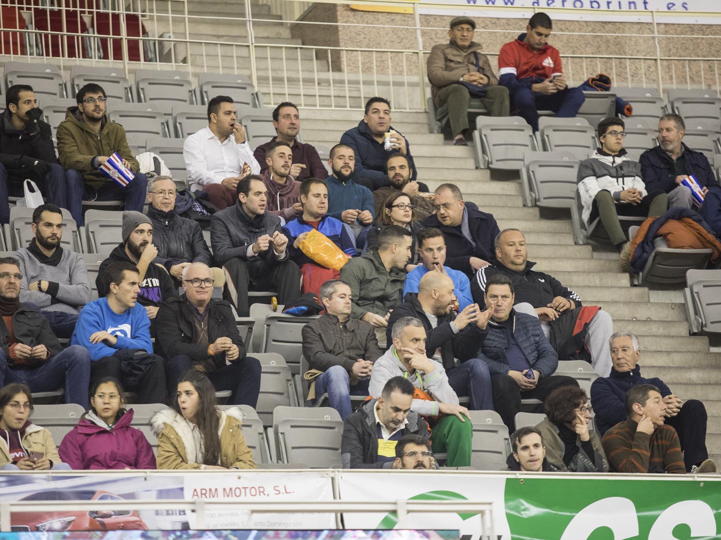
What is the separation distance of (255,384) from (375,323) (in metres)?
1.47

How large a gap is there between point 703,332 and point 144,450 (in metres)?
6.01

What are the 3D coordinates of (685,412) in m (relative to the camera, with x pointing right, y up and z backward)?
(1.79, -0.79, -13.75)

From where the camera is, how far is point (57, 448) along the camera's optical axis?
12.1 m

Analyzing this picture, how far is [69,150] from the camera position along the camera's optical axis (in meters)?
16.6

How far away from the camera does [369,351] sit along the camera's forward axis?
13867 millimetres

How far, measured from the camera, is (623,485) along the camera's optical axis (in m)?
10.7

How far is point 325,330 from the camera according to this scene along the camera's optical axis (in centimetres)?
1372

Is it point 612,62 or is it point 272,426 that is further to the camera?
point 612,62

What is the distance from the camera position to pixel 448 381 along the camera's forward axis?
1371cm

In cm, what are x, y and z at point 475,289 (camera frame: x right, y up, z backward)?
(72, -12, -1560)

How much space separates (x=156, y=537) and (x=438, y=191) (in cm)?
885

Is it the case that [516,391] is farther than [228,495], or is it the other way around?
[516,391]

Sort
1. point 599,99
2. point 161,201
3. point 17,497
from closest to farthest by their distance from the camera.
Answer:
point 17,497 → point 161,201 → point 599,99

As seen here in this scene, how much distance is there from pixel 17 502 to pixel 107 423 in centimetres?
328

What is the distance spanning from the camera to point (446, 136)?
21.0 meters

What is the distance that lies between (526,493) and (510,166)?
9.36 m

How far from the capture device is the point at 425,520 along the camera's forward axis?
10.4 meters

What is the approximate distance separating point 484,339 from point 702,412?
127 cm

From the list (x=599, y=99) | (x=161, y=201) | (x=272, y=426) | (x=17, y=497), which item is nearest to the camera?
(x=17, y=497)

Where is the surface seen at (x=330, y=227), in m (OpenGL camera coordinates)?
(-0.20, 0.27, -16.14)

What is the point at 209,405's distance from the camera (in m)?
11.8

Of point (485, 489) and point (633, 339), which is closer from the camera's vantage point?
point (485, 489)
